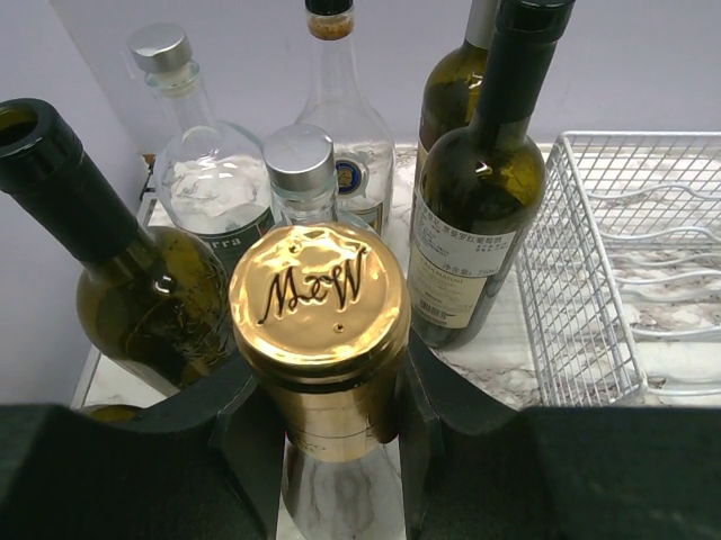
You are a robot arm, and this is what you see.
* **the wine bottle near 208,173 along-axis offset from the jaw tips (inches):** 7.2
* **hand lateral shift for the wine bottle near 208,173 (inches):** 4.2 to the left
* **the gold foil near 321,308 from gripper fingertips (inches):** 2.6
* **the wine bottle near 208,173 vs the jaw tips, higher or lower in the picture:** higher
